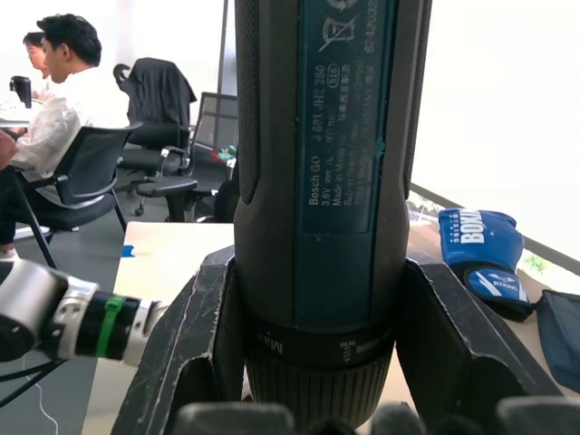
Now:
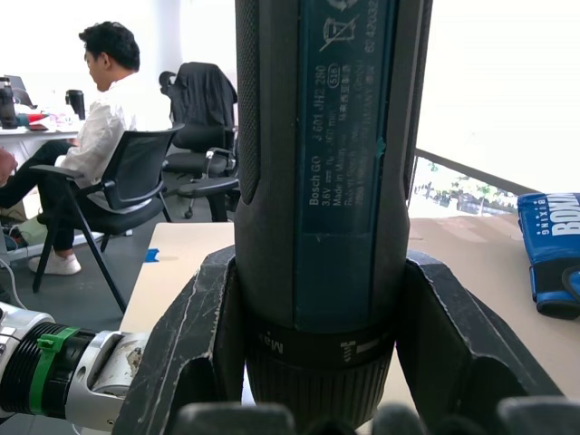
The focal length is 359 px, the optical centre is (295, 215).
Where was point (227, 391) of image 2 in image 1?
on the gripper
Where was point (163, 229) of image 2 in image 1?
[136, 227]
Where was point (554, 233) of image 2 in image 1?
[462, 241]
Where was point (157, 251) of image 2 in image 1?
[132, 247]
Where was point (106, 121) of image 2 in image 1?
[61, 114]
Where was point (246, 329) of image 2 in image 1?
on the gripper
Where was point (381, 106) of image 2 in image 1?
on the gripper
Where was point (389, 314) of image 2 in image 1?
on the gripper
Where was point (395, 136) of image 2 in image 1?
on the gripper
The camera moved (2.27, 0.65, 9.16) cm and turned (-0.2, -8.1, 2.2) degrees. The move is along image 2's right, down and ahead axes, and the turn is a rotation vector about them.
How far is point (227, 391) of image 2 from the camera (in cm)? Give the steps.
Same point in image 1: it moves with the camera, so can't triangulate
Estimated depth ≈ 6.1 cm
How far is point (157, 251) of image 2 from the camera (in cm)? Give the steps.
Same point in image 1: (132, 247)
Lens distortion: small
Without the rotation = (132, 247) rotated by (0.2, 8.1, -2.2) degrees = (191, 249)
Shift in x = 191 - 157 = 34 px
Pixels from centre = 191 - 295 = -104 px
Depth = (focal length * move right - pixels from centre * move ahead) / shift = (359 * 2.27 - (-104) * 9.16) / 34 = (814.93 - (-952.64)) / 34 = 1767.57 / 34 = 52.0 cm
